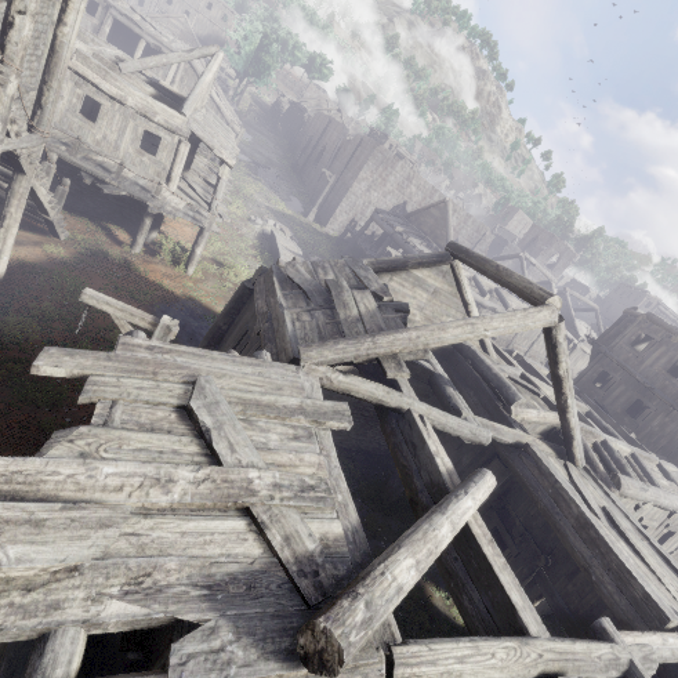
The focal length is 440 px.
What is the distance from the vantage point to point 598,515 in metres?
9.10

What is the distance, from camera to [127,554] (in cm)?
383

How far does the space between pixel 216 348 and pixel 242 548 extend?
28.2 ft

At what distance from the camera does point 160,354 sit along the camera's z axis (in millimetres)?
6449

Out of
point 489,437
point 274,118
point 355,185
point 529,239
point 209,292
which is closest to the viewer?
point 489,437

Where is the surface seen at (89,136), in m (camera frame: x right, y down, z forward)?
(-10.30, -8.44, 19.80)

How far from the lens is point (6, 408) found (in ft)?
35.5

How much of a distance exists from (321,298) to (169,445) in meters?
5.46

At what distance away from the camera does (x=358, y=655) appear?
3641mm

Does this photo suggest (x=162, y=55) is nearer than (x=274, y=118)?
Yes

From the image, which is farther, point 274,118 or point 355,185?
point 274,118

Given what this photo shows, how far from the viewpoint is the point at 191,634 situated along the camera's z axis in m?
3.43

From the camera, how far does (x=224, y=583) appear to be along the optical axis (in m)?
3.87

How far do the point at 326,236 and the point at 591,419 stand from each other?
29593mm

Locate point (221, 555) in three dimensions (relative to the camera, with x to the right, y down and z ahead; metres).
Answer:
(-1.05, 1.98, 4.08)

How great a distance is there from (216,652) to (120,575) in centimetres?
98

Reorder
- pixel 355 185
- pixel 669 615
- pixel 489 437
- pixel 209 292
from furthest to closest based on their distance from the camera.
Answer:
pixel 355 185 > pixel 209 292 > pixel 489 437 > pixel 669 615

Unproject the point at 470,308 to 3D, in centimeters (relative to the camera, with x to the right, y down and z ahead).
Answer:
(418, -95, 1364)

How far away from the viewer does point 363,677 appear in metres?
3.57

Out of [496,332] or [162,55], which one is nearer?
[496,332]

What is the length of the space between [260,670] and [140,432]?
2687 millimetres

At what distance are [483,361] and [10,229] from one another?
1402cm

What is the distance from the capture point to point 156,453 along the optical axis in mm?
4797
